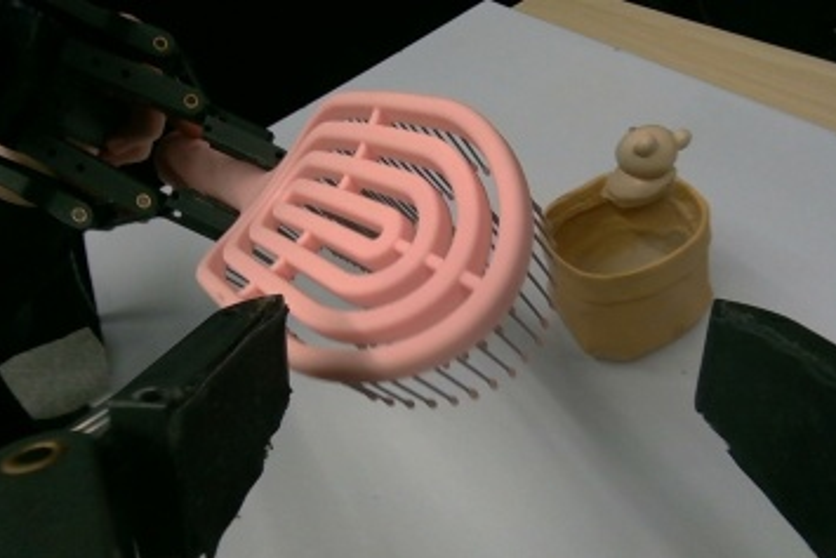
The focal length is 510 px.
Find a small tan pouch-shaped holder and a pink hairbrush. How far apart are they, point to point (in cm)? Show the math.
Small tan pouch-shaped holder: at (632, 293), depth ~ 22.9 cm
Pink hairbrush: at (385, 231), depth ~ 15.0 cm
Offset in the image plane ~ 10.4 cm
Depth offset = 22.9 - 15.0 = 7.9 cm
Distance = sqrt(offset in the image plane**2 + depth offset**2) = sqrt(10.4**2 + 7.9**2) = 13.1 cm
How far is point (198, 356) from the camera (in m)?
0.071
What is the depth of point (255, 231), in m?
0.173
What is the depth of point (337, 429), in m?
0.301
